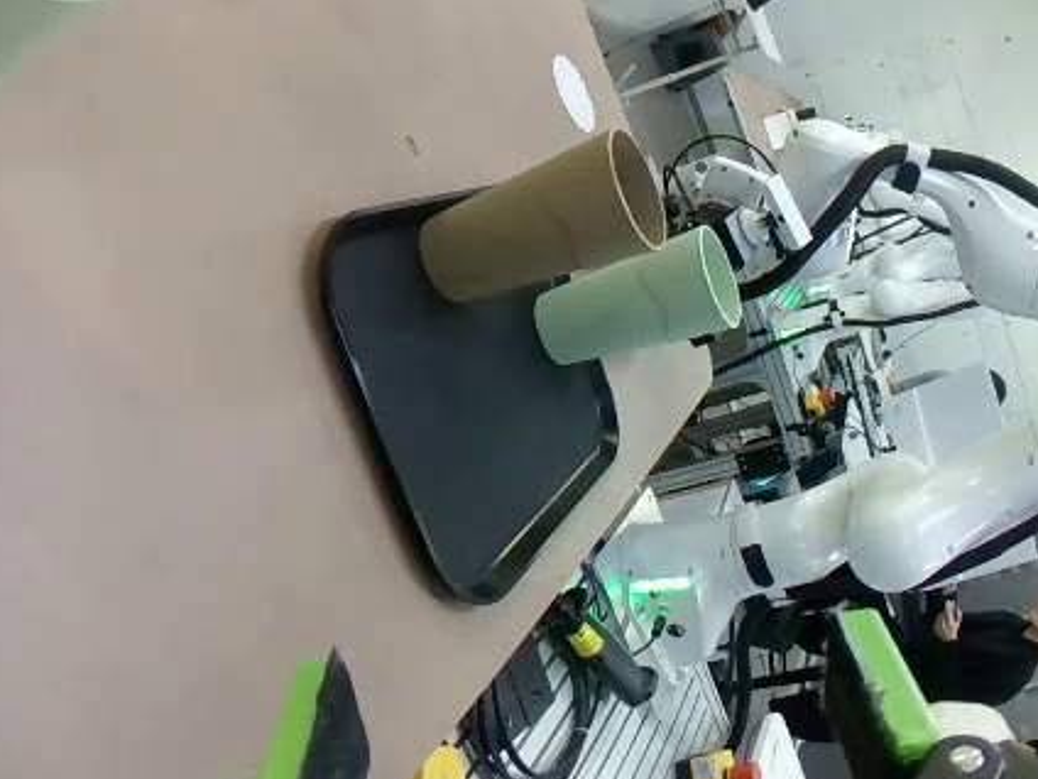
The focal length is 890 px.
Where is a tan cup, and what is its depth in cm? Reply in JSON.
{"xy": [578, 211], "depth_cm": 55.2}
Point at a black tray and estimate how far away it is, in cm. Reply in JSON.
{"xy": [493, 437], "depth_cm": 63.8}
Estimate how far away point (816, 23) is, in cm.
460.8
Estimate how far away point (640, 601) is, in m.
1.012
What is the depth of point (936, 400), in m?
2.639
